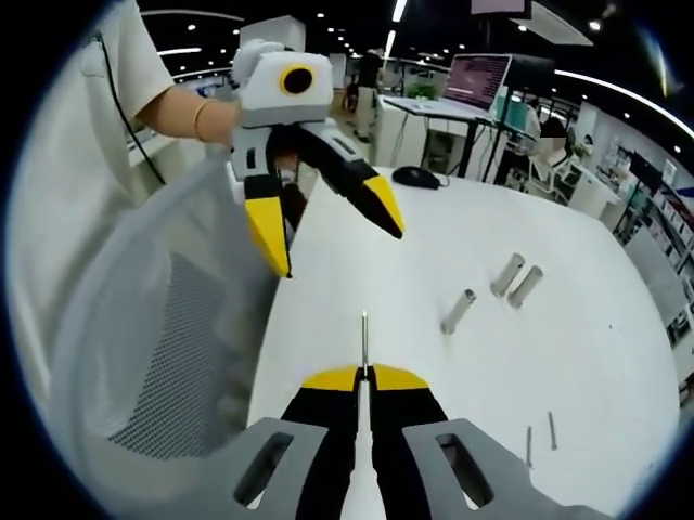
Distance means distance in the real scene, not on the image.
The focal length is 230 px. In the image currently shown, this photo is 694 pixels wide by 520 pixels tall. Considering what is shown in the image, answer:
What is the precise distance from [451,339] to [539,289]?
201 millimetres

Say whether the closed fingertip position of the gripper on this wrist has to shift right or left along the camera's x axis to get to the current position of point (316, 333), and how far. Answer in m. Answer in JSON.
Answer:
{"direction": "left", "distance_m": 0.048}

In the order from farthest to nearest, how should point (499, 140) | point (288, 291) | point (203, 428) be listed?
point (499, 140)
point (288, 291)
point (203, 428)

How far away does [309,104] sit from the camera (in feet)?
0.488

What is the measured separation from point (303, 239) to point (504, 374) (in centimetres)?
32.0

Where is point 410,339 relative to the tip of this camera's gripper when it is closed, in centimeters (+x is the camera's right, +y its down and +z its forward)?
(5.1, 1.7, 10.3)

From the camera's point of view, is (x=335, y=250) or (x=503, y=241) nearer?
(x=335, y=250)

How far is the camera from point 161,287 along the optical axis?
0.153 m

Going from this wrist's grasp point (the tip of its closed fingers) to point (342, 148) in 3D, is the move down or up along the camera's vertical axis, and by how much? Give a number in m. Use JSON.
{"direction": "up", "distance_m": 0.155}

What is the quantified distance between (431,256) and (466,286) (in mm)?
69

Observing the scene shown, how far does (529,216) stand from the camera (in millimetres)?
453

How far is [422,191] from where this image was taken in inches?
18.39

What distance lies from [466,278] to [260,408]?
294 millimetres

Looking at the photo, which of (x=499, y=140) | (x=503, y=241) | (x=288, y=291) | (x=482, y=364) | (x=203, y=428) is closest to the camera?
(x=203, y=428)

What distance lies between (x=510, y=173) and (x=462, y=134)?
69.6 centimetres

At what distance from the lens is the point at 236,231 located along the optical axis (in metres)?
0.251

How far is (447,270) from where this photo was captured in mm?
303

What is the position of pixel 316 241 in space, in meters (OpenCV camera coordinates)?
(-0.061, -0.034, 0.331)

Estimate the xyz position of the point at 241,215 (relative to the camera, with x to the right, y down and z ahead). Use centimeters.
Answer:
(-14.7, -6.3, 25.9)

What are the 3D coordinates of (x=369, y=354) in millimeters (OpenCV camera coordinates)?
(11, 89, 215)

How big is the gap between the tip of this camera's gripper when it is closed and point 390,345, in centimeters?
10.5

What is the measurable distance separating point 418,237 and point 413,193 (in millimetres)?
152

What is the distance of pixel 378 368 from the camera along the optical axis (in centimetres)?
10.5

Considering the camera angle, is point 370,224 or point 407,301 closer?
point 407,301

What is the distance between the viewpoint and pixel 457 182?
1.732 ft

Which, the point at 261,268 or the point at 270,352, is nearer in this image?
the point at 270,352

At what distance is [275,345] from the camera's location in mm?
215
